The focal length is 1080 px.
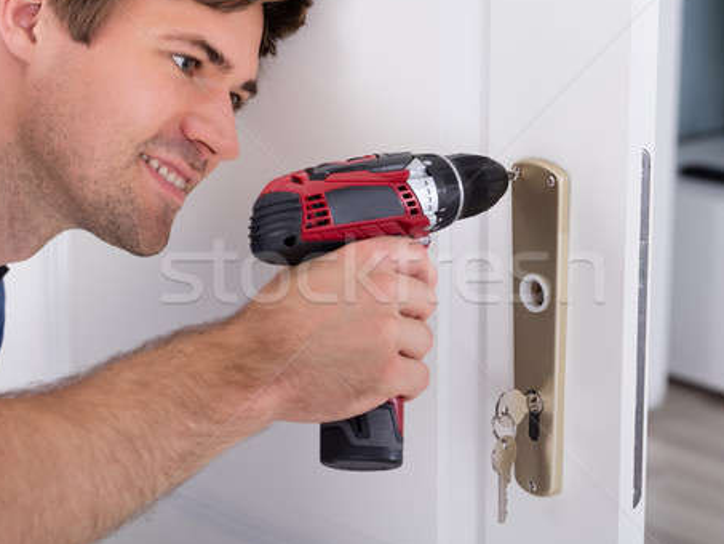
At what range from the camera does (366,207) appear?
851 mm

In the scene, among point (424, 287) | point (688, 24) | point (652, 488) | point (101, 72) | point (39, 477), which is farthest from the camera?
point (688, 24)

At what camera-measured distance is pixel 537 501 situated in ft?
2.81

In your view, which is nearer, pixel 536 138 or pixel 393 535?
pixel 536 138

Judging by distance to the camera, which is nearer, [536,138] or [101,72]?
[536,138]

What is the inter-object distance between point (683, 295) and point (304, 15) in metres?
2.02

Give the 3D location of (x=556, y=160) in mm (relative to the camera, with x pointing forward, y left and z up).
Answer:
(788, -143, 82)

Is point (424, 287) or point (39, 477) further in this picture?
point (424, 287)

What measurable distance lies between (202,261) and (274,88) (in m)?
0.20

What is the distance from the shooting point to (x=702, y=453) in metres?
2.45

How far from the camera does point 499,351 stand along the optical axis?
2.83ft

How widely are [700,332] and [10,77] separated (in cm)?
206

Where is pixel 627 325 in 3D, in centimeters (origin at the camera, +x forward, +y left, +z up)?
(78, -19, -4)

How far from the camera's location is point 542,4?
77cm

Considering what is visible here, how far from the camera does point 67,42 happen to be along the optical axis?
3.40ft

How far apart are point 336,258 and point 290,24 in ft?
0.81

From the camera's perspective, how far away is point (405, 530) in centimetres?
94

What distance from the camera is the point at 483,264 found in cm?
87

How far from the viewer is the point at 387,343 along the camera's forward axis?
0.85 meters

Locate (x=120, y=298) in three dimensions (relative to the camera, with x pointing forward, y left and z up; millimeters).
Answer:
(1192, 266, -29)

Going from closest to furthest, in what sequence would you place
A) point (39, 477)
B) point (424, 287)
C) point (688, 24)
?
point (39, 477) < point (424, 287) < point (688, 24)

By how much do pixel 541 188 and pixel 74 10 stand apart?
0.50 metres

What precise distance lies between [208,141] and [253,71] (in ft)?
0.25
